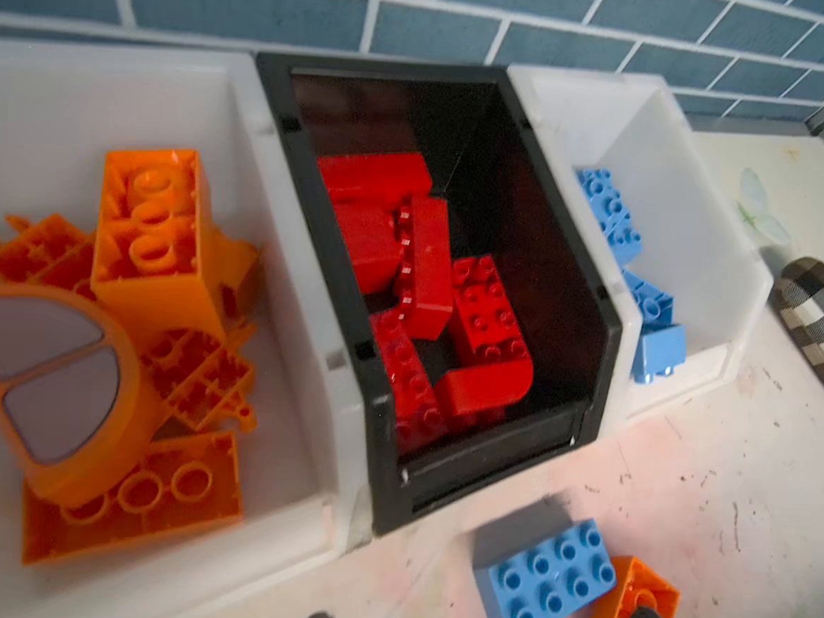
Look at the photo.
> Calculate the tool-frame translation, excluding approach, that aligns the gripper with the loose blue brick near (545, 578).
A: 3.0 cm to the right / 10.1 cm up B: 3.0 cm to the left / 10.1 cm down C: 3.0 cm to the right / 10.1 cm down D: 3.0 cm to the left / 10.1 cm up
C
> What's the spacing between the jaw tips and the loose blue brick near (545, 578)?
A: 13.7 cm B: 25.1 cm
A
